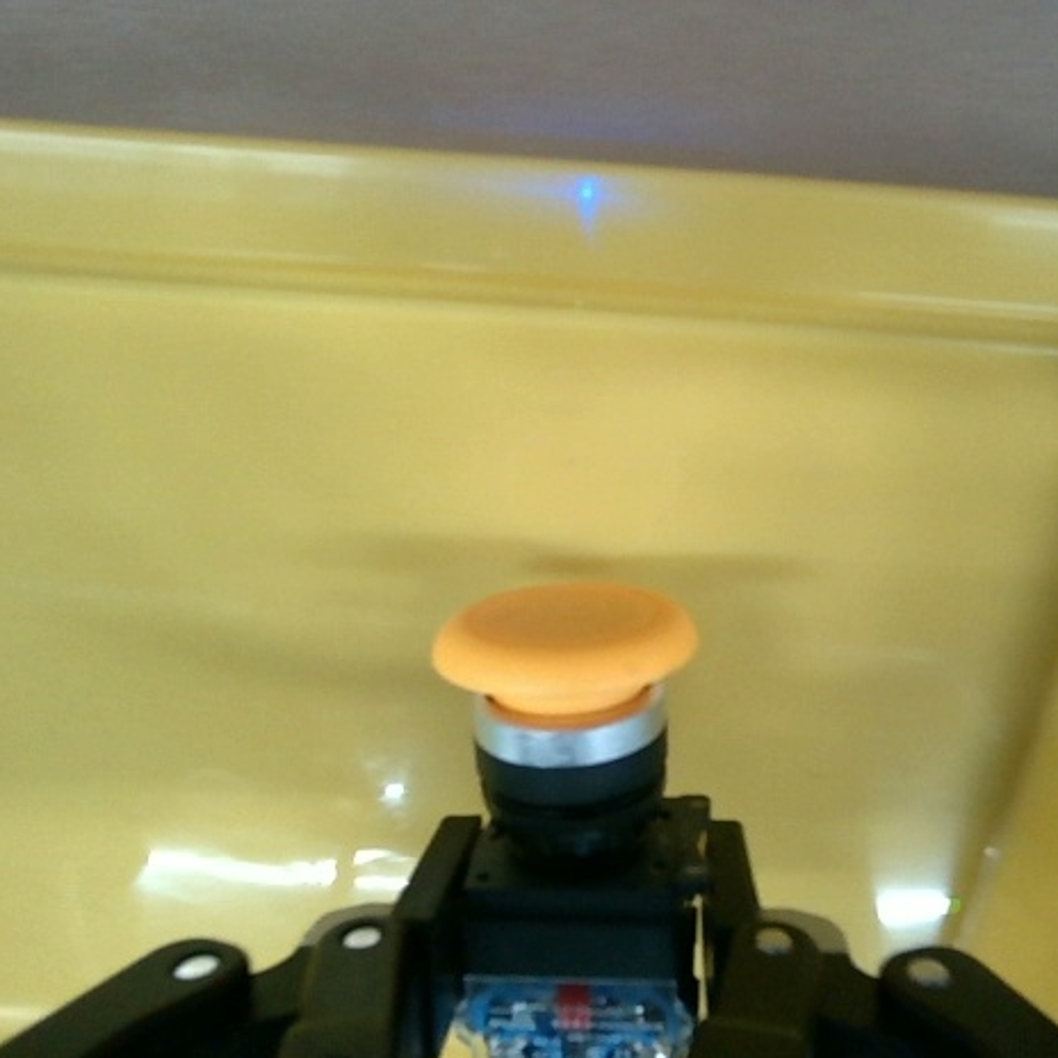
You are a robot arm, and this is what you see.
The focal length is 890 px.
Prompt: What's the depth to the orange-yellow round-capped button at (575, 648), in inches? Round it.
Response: 5 inches

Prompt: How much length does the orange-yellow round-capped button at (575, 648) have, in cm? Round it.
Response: 4 centimeters

